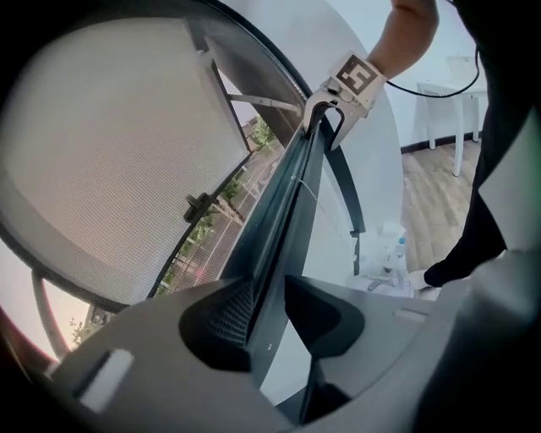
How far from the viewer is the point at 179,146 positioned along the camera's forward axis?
0.334 m

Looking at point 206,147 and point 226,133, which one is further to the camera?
point 226,133

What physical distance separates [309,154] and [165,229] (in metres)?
0.437

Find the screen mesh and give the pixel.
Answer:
(117, 152)

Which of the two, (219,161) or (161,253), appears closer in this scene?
(161,253)

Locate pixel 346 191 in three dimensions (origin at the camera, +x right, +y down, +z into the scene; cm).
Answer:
(42.7, -13.3, 65.9)

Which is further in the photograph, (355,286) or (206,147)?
(355,286)

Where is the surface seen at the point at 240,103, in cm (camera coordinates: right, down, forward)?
(-13.5, -49.4, 45.2)

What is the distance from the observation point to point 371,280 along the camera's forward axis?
57.8 centimetres

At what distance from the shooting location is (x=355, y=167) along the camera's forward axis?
0.546m

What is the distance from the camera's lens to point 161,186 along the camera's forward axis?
1.000ft

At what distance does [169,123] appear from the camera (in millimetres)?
283

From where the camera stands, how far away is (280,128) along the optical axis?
0.538 m

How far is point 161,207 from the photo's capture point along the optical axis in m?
0.313

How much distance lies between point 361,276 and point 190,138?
1.121 meters

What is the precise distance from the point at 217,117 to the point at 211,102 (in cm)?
6.6

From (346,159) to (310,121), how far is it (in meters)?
0.403

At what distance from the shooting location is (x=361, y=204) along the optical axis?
2.278 ft
